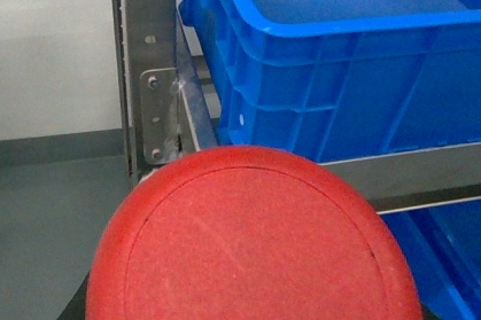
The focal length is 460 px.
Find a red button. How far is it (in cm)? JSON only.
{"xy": [256, 266], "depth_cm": 6.5}
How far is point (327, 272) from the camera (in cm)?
6.5
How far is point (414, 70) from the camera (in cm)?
35.9
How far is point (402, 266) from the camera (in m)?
0.067
